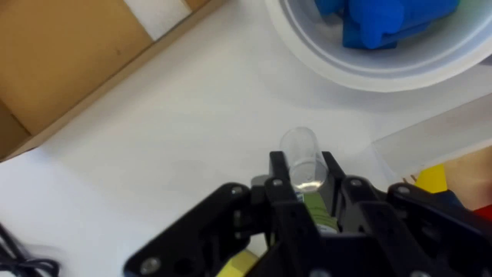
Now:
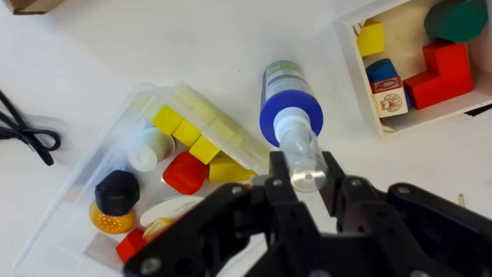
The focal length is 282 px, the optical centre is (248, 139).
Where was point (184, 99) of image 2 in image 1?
hidden
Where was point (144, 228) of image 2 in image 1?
out of view
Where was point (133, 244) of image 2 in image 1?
out of view
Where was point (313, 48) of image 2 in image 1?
hidden
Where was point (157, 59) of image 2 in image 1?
[158, 189]
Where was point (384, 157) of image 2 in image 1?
out of view
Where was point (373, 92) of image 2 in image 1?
hidden
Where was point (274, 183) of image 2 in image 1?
on the gripper
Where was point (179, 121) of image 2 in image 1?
hidden
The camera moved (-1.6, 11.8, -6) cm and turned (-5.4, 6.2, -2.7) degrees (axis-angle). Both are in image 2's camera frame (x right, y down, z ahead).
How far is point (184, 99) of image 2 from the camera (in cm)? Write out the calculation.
Same point in image 1: hidden, so can't triangulate
Depth ≈ 32.3 cm
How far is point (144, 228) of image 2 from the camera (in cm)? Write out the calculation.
Same point in image 1: out of view, so can't triangulate
Depth ≈ 44.5 cm
